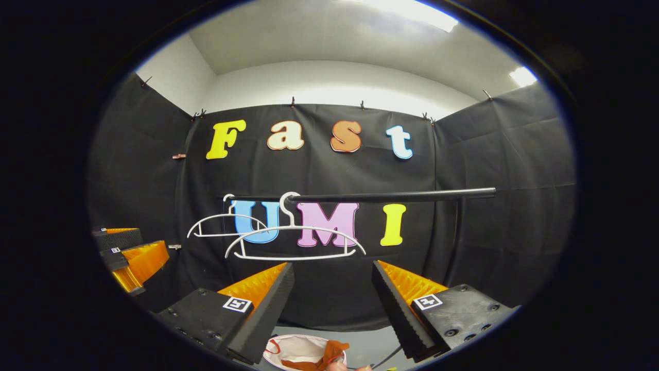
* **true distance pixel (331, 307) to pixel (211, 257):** 34.0 inches
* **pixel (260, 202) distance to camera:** 33.9 inches
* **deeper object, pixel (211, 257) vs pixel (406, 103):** Pixel (406, 103)
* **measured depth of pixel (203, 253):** 30.0 inches
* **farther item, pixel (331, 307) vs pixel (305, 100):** Pixel (305, 100)
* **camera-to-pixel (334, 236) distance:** 34.7 inches
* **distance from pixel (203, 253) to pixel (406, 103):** 84.8 inches
